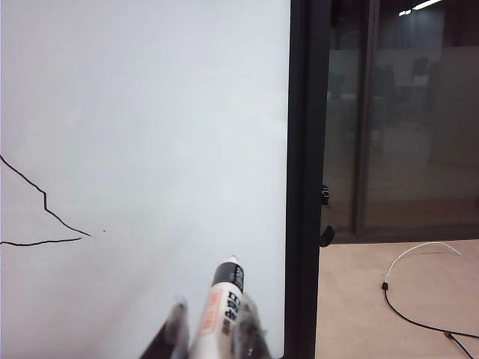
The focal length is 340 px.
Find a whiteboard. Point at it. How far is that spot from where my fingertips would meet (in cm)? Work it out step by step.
Where the fingertips would meet: at (211, 310), depth ≈ 9.6 cm
Whiteboard: at (145, 106), depth ≈ 34.6 cm
Ahead = object depth − fingertip depth = 34.6 − 9.6 = 25.0 cm
Right of the fingertips ≈ -9.1 cm
Down from the fingertips ≈ -11.0 cm
Distance = √(ahead² + right² + down²) = √(25.0² + (-9.1)² + (-11.0)²) = 28.8 cm
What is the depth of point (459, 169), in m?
2.12
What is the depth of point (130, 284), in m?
0.41
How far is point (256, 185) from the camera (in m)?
0.38
